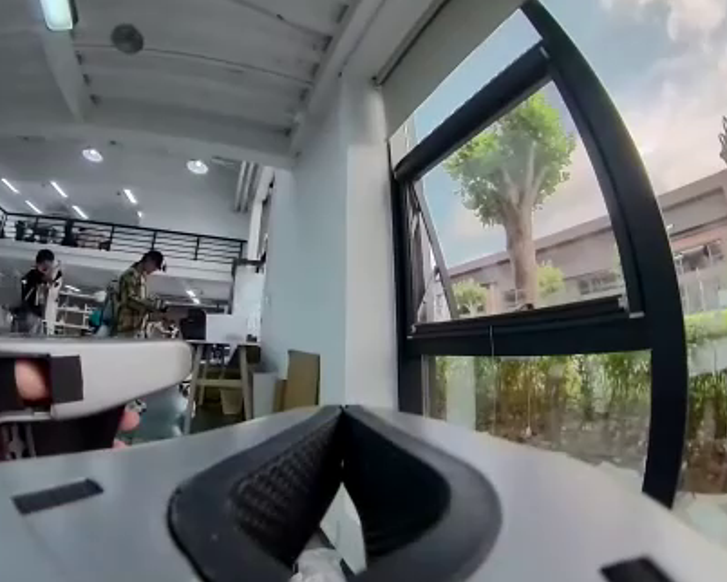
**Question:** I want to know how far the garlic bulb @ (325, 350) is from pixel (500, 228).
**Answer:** not in this picture

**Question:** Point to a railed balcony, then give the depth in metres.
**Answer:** (100, 241), 4.72m

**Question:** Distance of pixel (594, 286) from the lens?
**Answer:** roughly 0.58m

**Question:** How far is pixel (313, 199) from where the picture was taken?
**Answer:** roughly 1.63m

